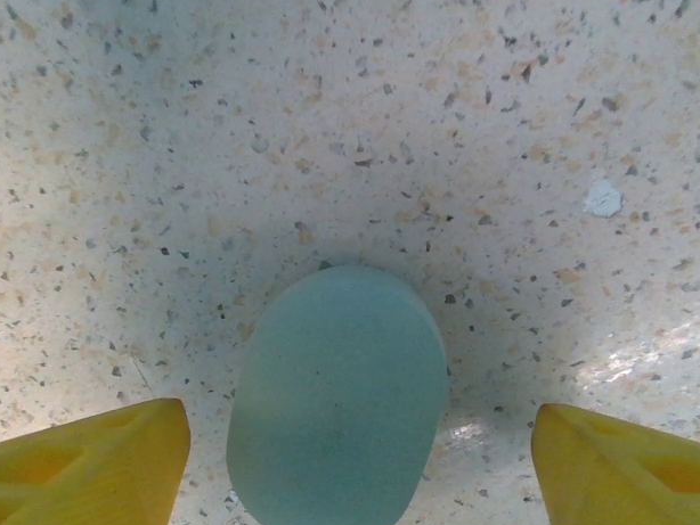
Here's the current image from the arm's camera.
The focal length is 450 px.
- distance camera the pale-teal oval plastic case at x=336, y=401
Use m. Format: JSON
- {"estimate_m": 0.085}
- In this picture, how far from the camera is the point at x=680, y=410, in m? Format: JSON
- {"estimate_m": 0.102}
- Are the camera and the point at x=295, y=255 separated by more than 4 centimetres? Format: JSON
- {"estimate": true}
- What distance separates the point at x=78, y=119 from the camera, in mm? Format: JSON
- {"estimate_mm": 108}
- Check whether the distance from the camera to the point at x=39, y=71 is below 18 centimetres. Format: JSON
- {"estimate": true}
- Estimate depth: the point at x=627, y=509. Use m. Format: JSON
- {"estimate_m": 0.062}
